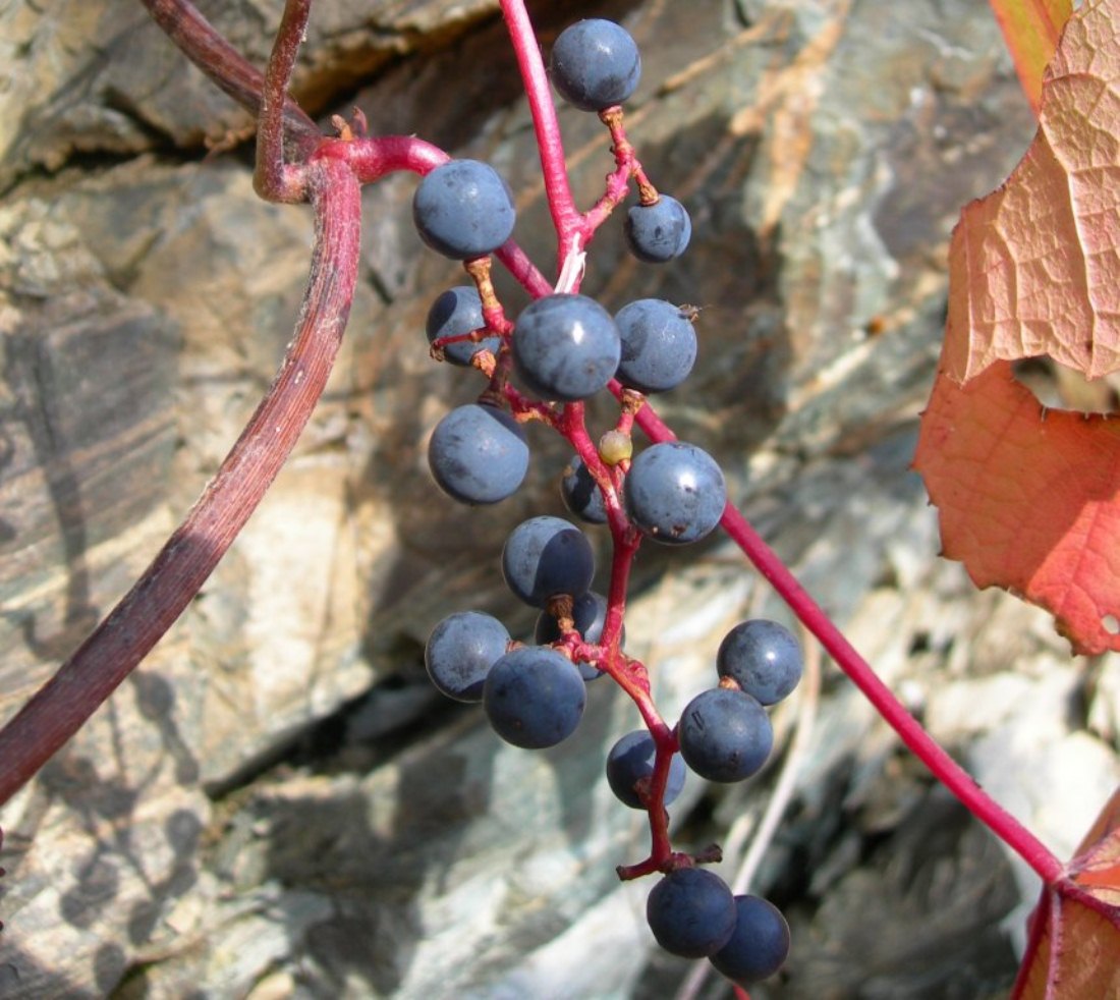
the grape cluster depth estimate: 0.158 metres
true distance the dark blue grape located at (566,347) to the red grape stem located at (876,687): 0.058 metres
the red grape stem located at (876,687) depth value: 0.172 metres
